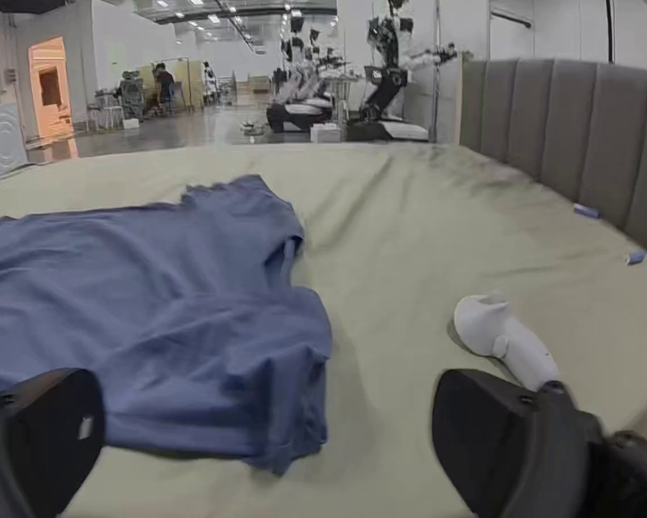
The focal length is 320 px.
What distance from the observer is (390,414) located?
234 mm

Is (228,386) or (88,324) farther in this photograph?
(88,324)

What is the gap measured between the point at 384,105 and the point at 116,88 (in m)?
6.09

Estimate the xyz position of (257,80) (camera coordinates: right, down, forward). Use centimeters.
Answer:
(-142.8, -414.8, 670.3)

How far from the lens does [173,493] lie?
0.522ft

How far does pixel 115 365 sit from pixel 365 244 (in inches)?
13.80

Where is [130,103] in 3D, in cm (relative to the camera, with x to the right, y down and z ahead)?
(-388.4, -318.0, 530.7)

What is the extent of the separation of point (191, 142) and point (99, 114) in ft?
11.75

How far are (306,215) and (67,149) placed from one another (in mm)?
5232

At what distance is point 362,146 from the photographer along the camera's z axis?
1.12 m

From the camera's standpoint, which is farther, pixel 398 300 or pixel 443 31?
pixel 443 31

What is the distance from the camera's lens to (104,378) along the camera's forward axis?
217 mm

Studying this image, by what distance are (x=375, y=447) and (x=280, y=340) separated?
0.393 ft

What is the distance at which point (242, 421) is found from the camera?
21.0cm

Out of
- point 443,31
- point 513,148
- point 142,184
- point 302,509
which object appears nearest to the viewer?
point 302,509

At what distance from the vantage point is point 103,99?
17.133 ft

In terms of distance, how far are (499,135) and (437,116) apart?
9.076ft

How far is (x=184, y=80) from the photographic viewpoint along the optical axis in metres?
6.22

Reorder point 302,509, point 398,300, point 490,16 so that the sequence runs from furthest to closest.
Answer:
point 490,16, point 398,300, point 302,509

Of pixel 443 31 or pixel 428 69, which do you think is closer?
pixel 443 31

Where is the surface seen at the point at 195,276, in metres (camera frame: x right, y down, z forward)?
(-0.150, 0.023, 0.364)

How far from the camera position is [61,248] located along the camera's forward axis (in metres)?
0.38

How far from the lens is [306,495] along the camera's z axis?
174 mm
